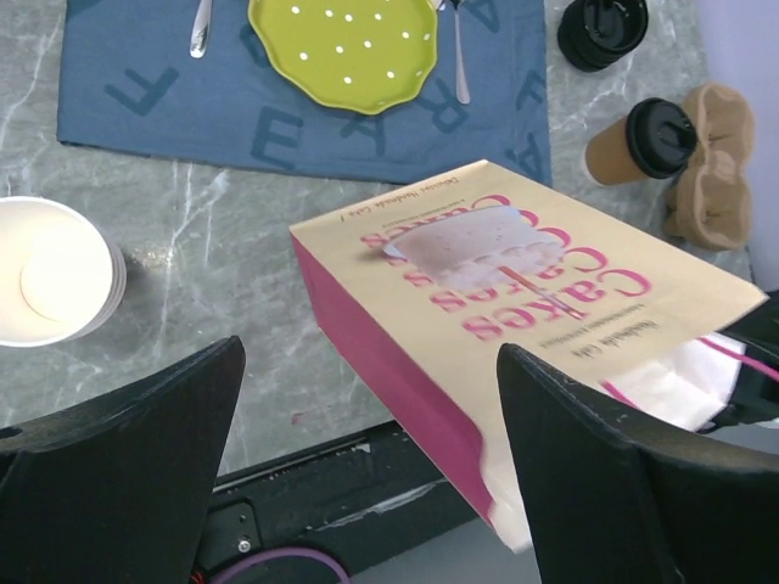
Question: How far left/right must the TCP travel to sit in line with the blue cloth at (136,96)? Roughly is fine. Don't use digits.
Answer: left two hundred eighteen millimetres

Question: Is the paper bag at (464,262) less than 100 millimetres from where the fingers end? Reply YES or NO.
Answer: NO

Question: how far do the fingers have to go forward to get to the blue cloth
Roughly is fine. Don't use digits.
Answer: three hundred thirteen millimetres

